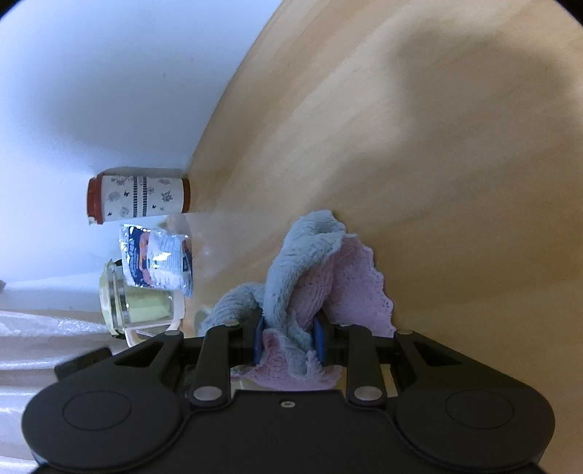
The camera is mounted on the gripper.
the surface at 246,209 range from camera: 26.3 centimetres
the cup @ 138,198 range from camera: 38.6 centimetres
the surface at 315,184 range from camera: 17.6 centimetres
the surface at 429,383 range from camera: 5.6 centimetres
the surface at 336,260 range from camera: 12.5 centimetres
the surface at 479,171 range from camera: 8.7 centimetres
